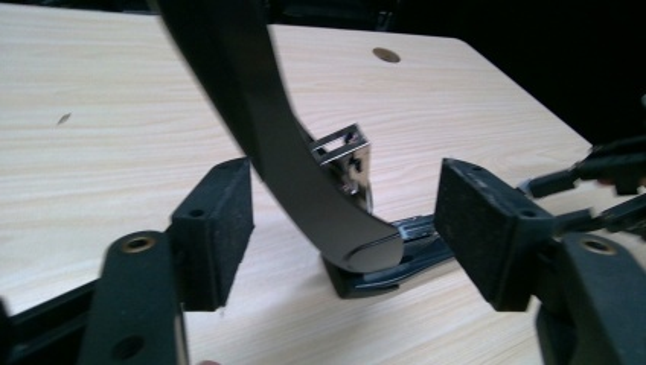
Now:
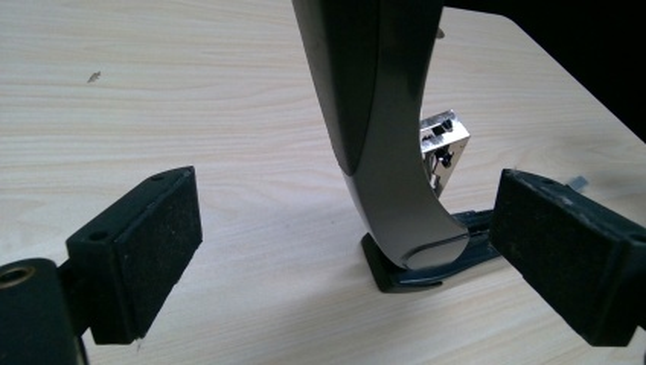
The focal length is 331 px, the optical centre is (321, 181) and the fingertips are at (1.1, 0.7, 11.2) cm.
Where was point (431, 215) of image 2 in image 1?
[356, 215]
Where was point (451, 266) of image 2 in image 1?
[405, 270]
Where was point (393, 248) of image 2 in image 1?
[333, 251]
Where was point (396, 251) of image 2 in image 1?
[337, 254]
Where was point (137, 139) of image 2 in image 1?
[105, 173]
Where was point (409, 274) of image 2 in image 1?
[364, 279]
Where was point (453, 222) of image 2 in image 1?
[380, 221]
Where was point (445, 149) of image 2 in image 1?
[353, 157]
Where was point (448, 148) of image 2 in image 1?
[354, 155]
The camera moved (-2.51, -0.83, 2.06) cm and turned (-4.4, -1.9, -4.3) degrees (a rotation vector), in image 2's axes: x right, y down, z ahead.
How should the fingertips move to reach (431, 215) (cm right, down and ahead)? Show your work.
Match in image 1: (356, 215)
Lens distortion: small
Corrected for the turn = (356, 215) rotated by (4.4, 1.9, 4.3) degrees = (365, 193)
Shift in x = 365 - 431 = -66 px
Pixels from centre = 365 - 321 = 44 px
Depth = (focal length * move right - pixels from centre * move ahead) / shift = (331 * (-2.51) - 44 * 2.06) / (-66) = (-830.81 - 90.64) / (-66) = -921.45 / (-66) = 14.0 cm
Right of the camera = (x - centre x) * depth / focal length = (431 - 321) * 14.0 / 331 = 4.7 cm
Down from the camera = (y - centre y) * depth / focal length = (215 - 181) * 14.0 / 331 = 1.4 cm
From the fingertips = (right, down, depth) - fingertips = (4.7, 1.4, 14.0) - (1.1, 0.7, 11.2) = (3.6, 0.7, 2.8) cm
If I closed now, would that point be between the fingertips? no
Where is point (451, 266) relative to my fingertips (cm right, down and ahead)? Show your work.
Match in image 1: (405, 270)
Lens distortion: small
Corrected for the turn = (405, 270) rotated by (4.4, 1.9, 4.3) degrees = (409, 250)
Shift in x = 409 - 451 = -42 px
Pixels from centre = 409 - 321 = 88 px
Depth = (focal length * move right - pixels from centre * move ahead) / shift = (331 * (-2.51) - 88 * 2.06) / (-42) = (-830.81 - 181.28) / (-42) = -1012.09 / (-42) = 24.1 cm
Right of the camera = (x - centre x) * depth / focal length = (451 - 321) * 24.1 / 331 = 9.5 cm
Down from the camera = (y - centre y) * depth / focal length = (266 - 181) * 24.1 / 331 = 6.2 cm
From the fingertips = (right, down, depth) - fingertips = (9.5, 6.2, 24.1) - (1.1, 0.7, 11.2) = (8.4, 5.5, 12.9) cm
If I closed now, would that point be between the fingertips? no
